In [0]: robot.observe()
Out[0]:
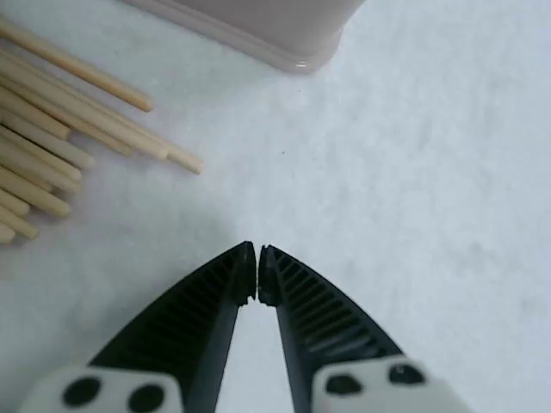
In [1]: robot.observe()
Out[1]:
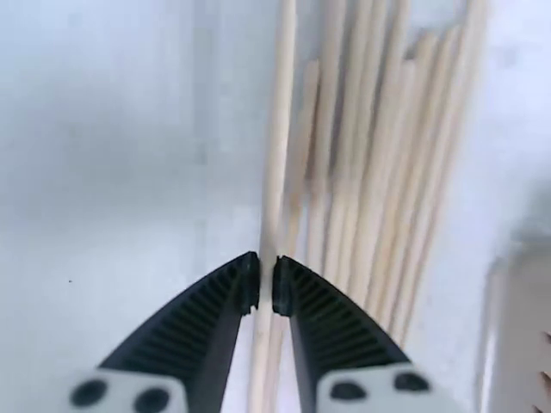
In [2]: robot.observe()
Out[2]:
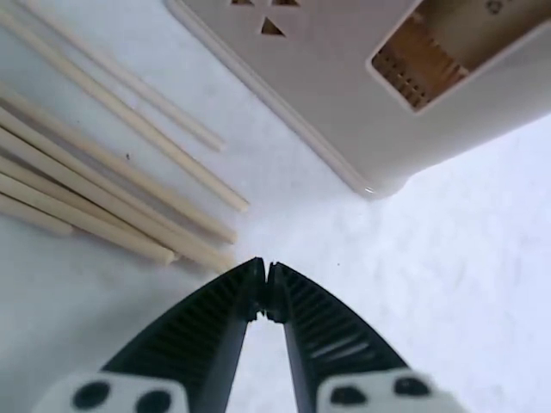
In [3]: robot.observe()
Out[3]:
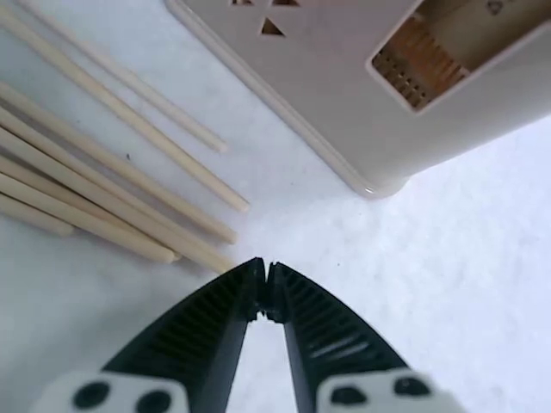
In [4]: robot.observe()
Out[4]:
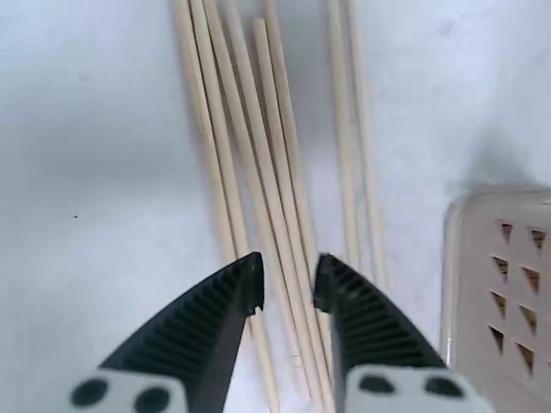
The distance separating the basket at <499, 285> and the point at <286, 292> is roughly 9.3 cm.
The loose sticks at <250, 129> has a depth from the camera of 17.0 cm.
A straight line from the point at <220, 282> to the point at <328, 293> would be 3.3 cm long.
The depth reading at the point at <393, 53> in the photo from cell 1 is 13.8 cm.
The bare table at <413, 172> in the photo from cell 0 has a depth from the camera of 20.1 cm.
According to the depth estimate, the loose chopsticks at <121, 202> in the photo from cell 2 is 15.7 cm from the camera.
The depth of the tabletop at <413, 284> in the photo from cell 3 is 18.5 cm.
